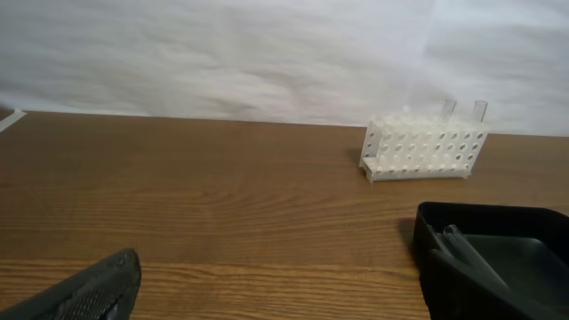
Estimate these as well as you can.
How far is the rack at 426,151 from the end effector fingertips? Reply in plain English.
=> The rack at 426,151 is located 41.8 cm from the end effector's fingertips.
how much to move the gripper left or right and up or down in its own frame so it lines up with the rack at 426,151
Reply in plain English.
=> The sideways and vertical offset from the gripper's axis to the rack at 426,151 is 21.9 cm to the right and 10.9 cm down.
